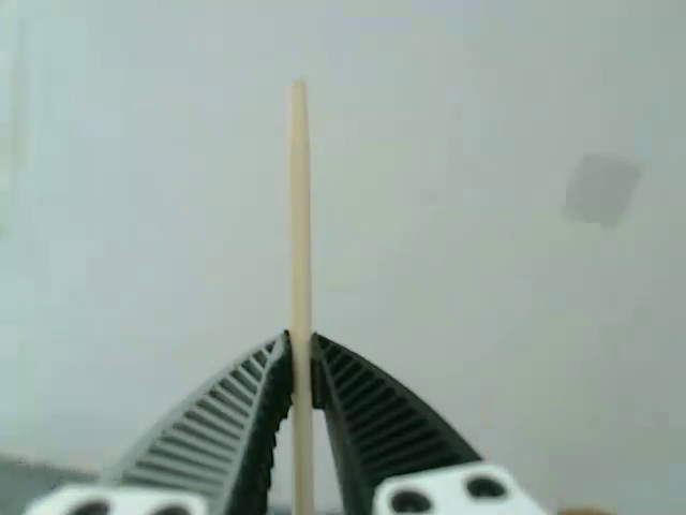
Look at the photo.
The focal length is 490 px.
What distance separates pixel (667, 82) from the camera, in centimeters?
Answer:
Roughly 36.6 centimeters
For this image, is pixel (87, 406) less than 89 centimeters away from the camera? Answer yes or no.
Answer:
Yes
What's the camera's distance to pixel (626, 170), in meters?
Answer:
Roughly 0.392 meters
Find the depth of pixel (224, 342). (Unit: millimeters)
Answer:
Roughly 455 millimeters
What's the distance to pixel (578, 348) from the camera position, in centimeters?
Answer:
Roughly 44.9 centimeters
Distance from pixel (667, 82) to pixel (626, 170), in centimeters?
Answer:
Roughly 6.9 centimeters
